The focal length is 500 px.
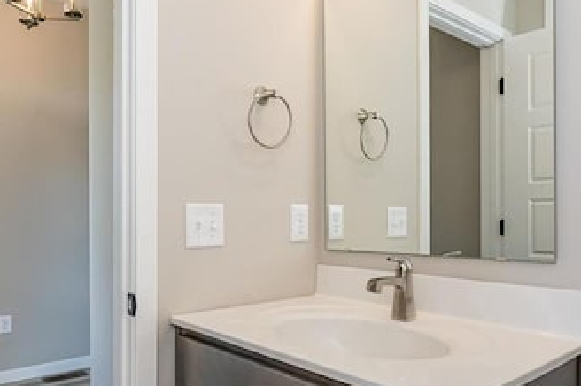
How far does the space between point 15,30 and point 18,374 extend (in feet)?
7.39

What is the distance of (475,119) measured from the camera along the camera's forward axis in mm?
1363

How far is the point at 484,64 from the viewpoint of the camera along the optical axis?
1333 millimetres

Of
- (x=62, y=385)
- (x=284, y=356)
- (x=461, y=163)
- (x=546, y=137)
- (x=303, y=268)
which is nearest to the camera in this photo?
(x=284, y=356)

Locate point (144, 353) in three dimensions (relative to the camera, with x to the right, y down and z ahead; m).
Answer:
(-0.38, 0.42, 1.28)

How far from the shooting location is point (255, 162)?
60.4 inches

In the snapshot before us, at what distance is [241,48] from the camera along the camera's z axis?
1.51 metres

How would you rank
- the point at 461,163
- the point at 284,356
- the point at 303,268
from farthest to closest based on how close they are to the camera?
1. the point at 303,268
2. the point at 461,163
3. the point at 284,356

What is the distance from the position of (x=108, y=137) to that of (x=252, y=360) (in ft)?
3.79

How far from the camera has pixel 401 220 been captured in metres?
1.52

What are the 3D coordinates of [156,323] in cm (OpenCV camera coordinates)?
(-35, 35, 131)

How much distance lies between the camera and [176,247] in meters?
1.35

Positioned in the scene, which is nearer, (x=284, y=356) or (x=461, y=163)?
(x=284, y=356)

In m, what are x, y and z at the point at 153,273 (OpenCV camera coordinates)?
(-0.36, 0.21, 1.31)

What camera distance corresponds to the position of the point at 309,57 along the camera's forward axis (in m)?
1.70

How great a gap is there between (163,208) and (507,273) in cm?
90

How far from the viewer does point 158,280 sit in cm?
132

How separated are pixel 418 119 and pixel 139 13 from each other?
0.84m

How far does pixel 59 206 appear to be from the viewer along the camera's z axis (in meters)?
3.51

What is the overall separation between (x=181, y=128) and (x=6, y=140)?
2.48 meters

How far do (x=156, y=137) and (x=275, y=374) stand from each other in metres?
0.69

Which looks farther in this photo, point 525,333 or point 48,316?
point 48,316

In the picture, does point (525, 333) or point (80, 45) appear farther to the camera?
point (80, 45)
